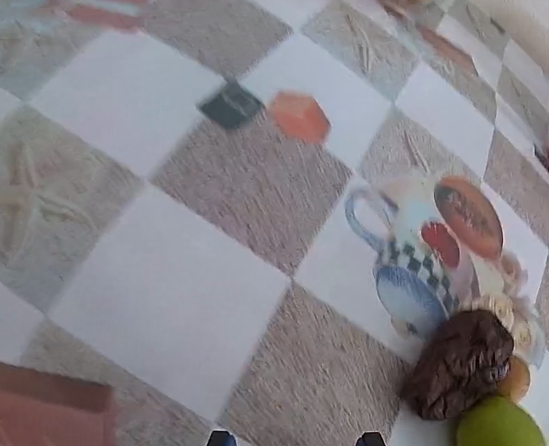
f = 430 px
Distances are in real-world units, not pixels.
Determine the distance from the point at (207, 134) to the point at (428, 286). Answer in a sentence.
The Euclidean distance from the point at (207, 134) to the point at (428, 286) measures 0.118 m.
is the point at (150, 432) further away than 0.2 m from cam
no
distance camera the point at (2, 121)
Answer in a sentence.
Measured from the camera, the point at (2, 121) is 0.142 m away.
Work out how far the point at (207, 134) is from the camera's viewpoint. Answer in a sentence.
In this image, the depth of the point at (207, 134) is roughly 0.172 m.
Could you check if the point at (428, 286) is closer to the camera than 0.096 m?
no
